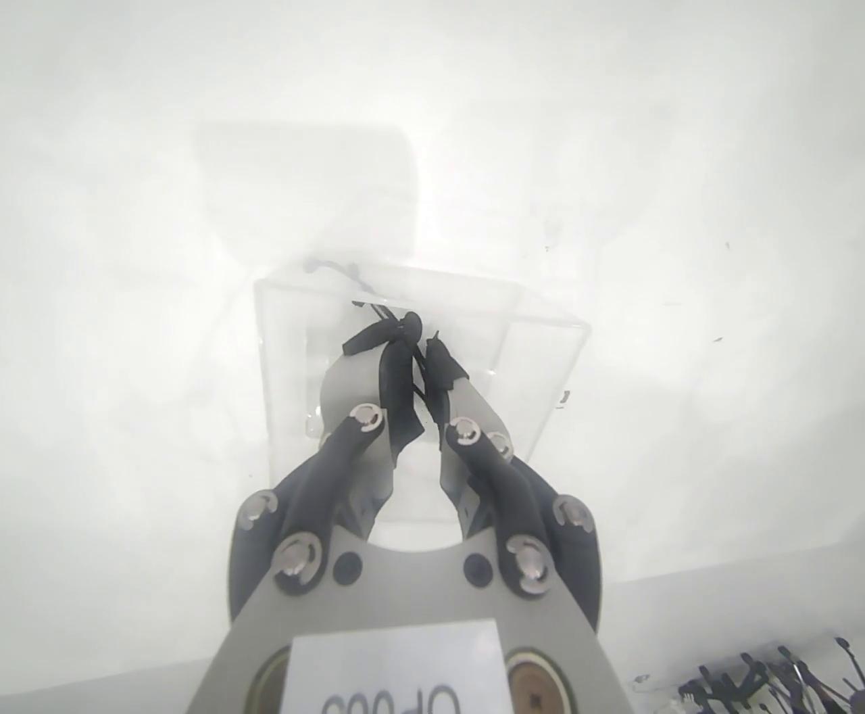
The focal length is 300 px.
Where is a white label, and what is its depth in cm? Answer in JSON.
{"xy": [449, 668], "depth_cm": 4.7}
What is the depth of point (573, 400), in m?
0.16
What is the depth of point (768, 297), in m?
0.14
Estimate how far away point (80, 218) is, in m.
0.10
